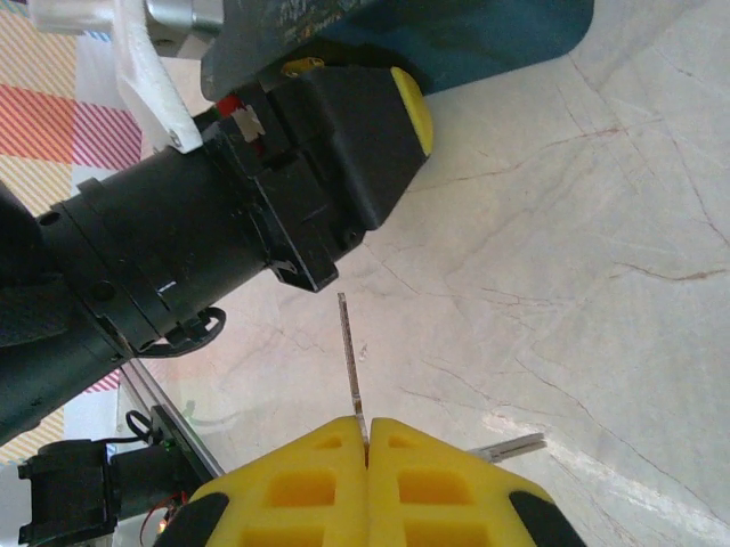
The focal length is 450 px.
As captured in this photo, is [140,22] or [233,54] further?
[233,54]

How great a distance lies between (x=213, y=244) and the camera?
0.475 feet

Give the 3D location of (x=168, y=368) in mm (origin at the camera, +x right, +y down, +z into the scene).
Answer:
(-225, 110, 524)

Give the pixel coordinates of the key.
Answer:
(353, 364)

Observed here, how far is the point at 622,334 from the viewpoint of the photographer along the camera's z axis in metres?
0.147

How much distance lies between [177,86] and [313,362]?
38.5 centimetres

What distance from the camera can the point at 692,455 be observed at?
0.132m

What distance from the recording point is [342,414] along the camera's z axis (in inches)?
10.35

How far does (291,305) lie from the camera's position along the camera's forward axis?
1.010 ft

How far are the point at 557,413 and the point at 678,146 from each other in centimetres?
9.7

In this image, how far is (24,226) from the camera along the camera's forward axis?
0.342 feet

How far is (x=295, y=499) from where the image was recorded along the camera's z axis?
0.237 ft

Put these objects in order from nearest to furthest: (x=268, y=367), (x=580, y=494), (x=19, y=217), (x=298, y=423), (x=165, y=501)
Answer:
(x=19, y=217), (x=580, y=494), (x=298, y=423), (x=268, y=367), (x=165, y=501)

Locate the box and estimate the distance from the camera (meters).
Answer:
(502, 34), 0.147 meters

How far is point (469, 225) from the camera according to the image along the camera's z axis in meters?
0.194

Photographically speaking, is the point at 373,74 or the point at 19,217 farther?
the point at 373,74

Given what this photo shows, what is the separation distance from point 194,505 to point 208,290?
0.315 feet

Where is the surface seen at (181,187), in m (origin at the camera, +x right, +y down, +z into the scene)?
(-0.056, -0.028, 0.141)

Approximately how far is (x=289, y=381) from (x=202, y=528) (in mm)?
258
